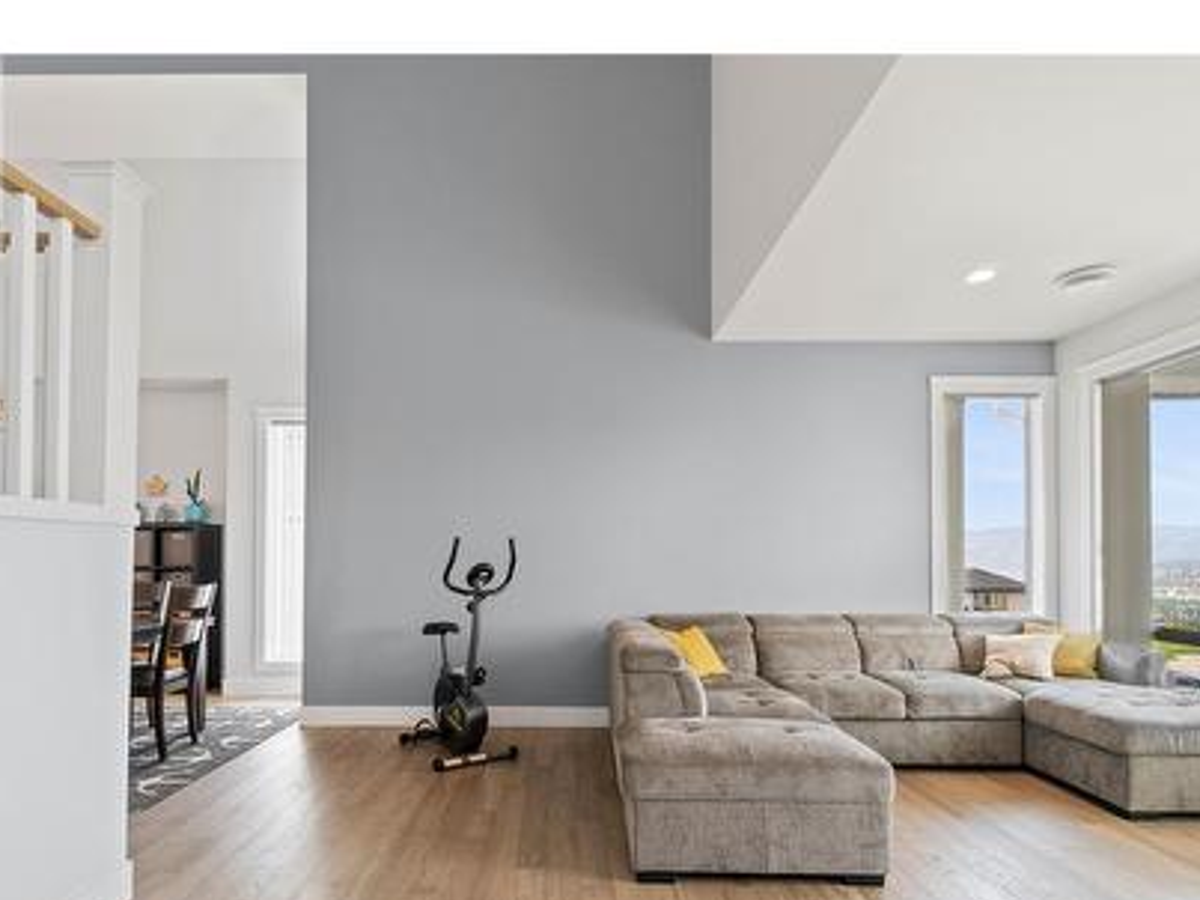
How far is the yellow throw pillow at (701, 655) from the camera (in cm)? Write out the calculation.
Opposite edges: (680, 627), (716, 676)
Real size ≈ 35.1 cm
Size in the image = √((716 − 680)² + (676 − 627)²) = 61 px
Focal length ≈ 820 px
Distance = focal length × real size ÷ size in the image = 820 × 35.1 ÷ 61 = 471.8 cm
